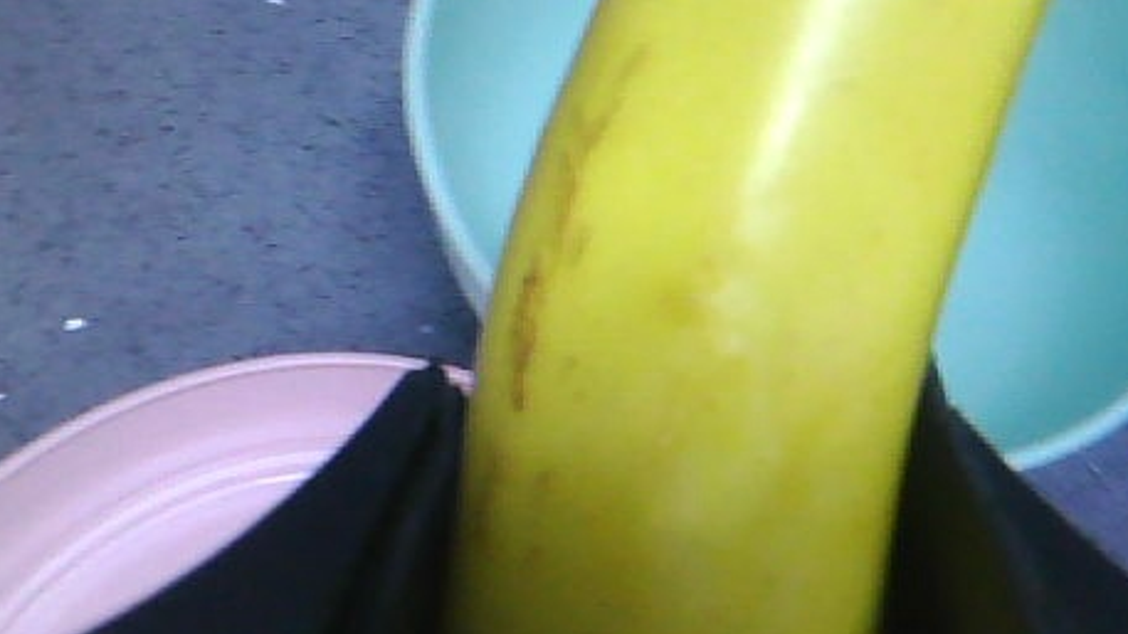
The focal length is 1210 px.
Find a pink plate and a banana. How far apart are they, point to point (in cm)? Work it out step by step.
Pink plate: pixel (134, 489), depth: about 28.1 cm
Banana: pixel (766, 149), depth: about 9.6 cm
Offset across the image: about 15.2 cm
Depth offset = 28.1 - 9.6 = 18.5 cm
Total distance = sqrt(offset across the image^2 + depth offset^2) = sqrt(15.2^2 + 18.5^2) = 23.9 cm
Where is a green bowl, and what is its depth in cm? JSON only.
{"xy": [1089, 289], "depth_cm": 30.6}
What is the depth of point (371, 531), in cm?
8.8
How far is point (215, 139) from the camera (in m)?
0.35
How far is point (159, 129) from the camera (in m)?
0.34
